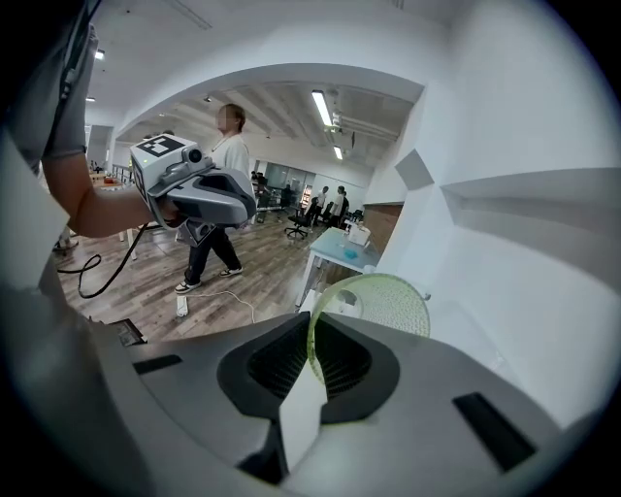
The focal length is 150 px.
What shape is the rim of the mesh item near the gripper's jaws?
Rounded, like an oval
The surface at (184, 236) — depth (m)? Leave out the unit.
0.18
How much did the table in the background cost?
Can't tell from the photo
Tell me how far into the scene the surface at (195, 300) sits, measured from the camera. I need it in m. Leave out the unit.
1.19
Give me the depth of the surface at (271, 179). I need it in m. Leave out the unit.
5.28
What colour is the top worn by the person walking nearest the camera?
White
